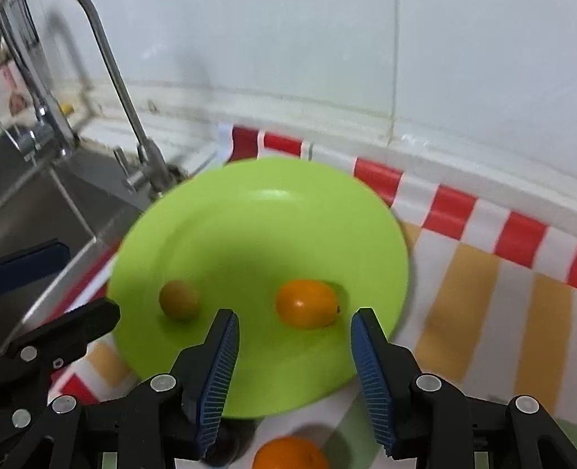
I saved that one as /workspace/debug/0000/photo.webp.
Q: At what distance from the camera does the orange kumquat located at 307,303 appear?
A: 0.194 metres.
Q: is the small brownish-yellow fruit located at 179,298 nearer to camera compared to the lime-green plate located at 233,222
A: Yes.
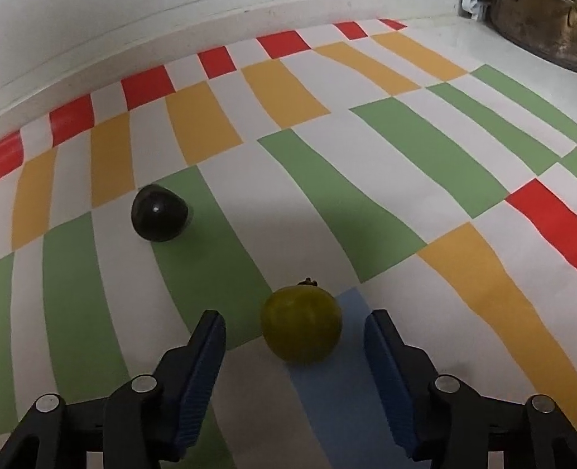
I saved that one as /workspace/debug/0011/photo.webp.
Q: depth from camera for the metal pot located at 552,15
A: 0.244 metres.
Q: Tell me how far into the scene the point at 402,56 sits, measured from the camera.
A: 0.271 metres.
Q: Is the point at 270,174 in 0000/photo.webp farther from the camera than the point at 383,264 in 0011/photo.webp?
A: Yes.
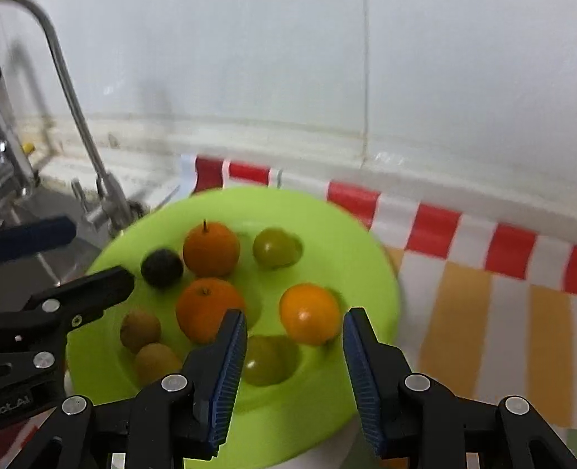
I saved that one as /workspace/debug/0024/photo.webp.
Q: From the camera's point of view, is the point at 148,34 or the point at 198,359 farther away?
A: The point at 148,34.
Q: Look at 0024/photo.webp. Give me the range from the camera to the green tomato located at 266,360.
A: 0.170 metres.
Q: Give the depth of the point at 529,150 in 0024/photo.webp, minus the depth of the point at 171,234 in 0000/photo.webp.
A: -0.077 metres.
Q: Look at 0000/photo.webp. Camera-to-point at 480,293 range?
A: 0.213 metres.
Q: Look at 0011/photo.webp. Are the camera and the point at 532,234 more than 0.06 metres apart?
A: Yes.
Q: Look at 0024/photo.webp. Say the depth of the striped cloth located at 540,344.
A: 0.170 metres.
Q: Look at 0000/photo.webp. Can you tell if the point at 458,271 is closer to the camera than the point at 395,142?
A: Yes.
